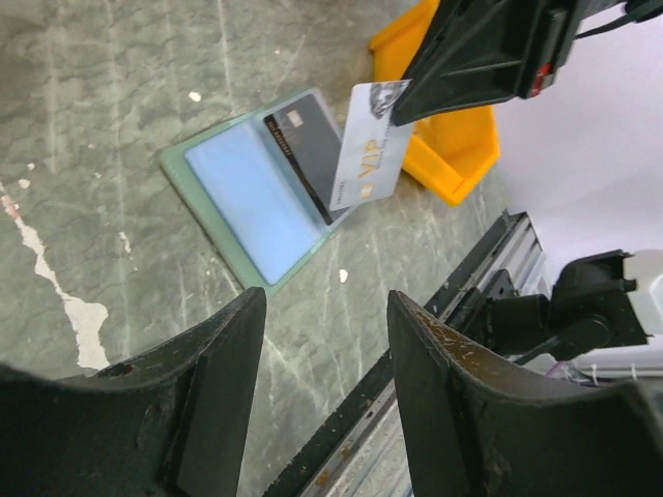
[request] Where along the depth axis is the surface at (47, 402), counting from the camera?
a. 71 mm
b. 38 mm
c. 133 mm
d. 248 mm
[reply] b
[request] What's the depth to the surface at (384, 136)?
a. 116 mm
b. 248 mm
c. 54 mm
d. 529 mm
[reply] b
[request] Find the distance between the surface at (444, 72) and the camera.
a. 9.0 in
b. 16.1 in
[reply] a
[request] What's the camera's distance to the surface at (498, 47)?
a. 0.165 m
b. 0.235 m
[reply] b
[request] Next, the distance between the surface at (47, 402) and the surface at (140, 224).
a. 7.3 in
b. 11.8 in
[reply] a
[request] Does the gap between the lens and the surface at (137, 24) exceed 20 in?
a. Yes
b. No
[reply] b
